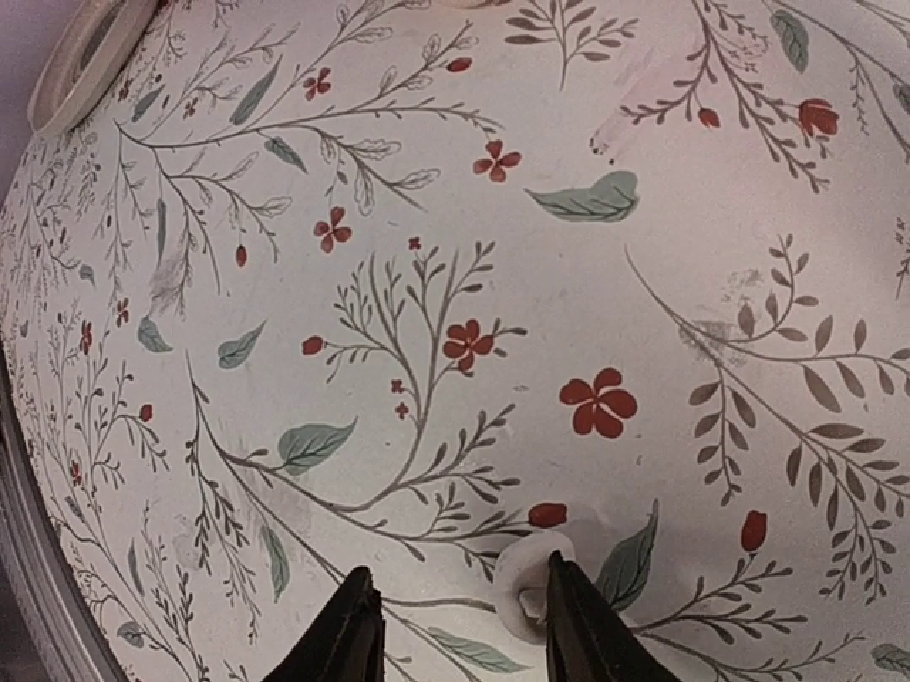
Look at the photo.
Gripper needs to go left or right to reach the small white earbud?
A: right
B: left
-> A
